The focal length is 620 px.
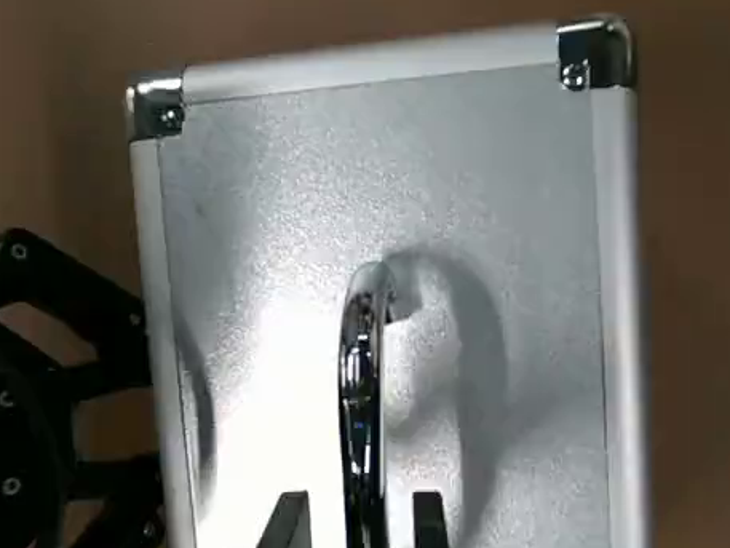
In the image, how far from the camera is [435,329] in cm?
18.3

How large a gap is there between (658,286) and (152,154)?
252 mm

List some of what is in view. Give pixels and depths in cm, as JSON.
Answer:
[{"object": "chrome carry handle", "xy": [361, 395], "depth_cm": 14.2}]

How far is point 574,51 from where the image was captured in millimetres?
171

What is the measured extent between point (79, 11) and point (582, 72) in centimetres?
32.0

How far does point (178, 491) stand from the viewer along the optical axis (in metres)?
0.195

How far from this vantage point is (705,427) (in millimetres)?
311

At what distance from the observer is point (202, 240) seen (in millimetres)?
193

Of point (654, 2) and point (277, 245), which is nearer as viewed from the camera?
point (277, 245)

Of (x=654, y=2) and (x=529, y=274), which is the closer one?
(x=529, y=274)

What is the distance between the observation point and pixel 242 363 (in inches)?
7.56

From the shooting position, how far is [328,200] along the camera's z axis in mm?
186

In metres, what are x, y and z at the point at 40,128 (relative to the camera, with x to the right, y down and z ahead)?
(-0.194, -0.087, 0.383)

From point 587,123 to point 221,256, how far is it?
114 millimetres

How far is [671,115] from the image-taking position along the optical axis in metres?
0.310

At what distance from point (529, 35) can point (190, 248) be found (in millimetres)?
117

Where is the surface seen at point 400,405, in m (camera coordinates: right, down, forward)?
(0.011, 0.040, 0.185)

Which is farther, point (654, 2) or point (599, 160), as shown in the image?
point (654, 2)
